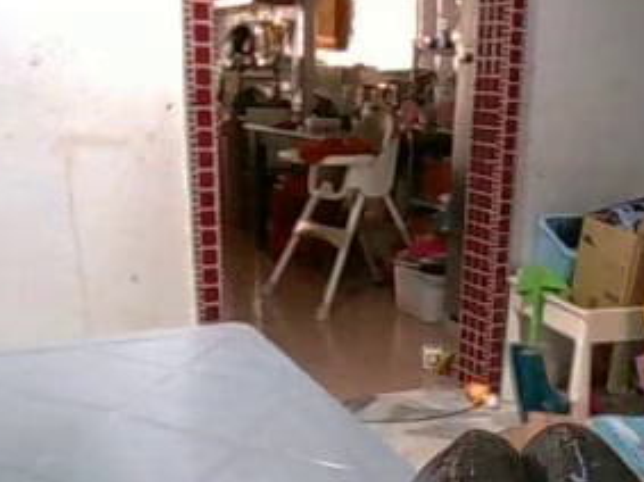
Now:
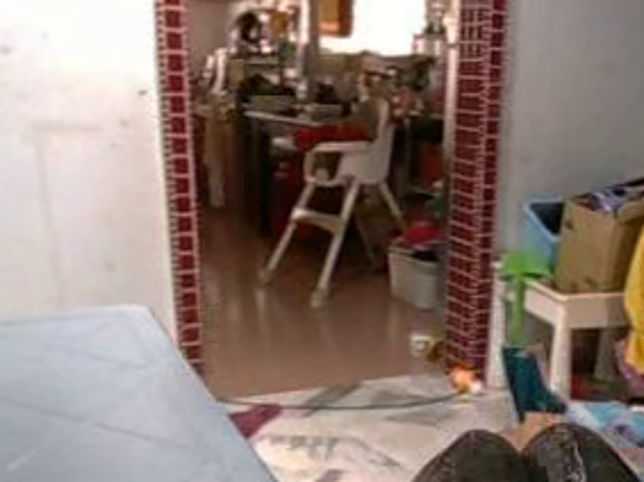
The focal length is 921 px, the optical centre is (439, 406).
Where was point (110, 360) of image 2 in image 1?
[233, 380]
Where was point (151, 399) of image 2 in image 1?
[292, 420]
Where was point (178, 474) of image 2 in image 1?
out of view
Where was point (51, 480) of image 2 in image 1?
out of view
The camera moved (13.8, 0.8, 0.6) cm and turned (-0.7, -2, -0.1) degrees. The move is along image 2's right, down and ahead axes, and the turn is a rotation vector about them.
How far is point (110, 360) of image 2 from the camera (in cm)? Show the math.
Same point in image 1: (233, 380)
Lens distortion: small
Without the rotation = (233, 380) rotated by (0.7, 2, 0.1) degrees = (266, 369)
Parallax in x = 266 - 110 = 156 px
Pixels from centre = 266 - 439 = -173 px
Depth = (focal length × move right - pixels from centre × move ahead) / parallax = (921 × 13.8 - (-173) × 0.6) / 156 = (12709.8 - (-103.8)) / 156 = 12813.6 / 156 = 82.1 cm
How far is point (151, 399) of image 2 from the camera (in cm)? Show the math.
Same point in image 1: (292, 420)
Lens distortion: small
Without the rotation = (292, 420) rotated by (0.7, 2, 0.1) degrees = (325, 408)
Parallax in x = 325 - 151 = 174 px
Pixels from centre = 325 - 439 = -114 px
Depth = (focal length × move right - pixels from centre × move ahead) / parallax = (921 × 13.8 - (-114) × 0.6) / 174 = (12709.8 - (-68.4)) / 174 = 12778.2 / 174 = 73.4 cm
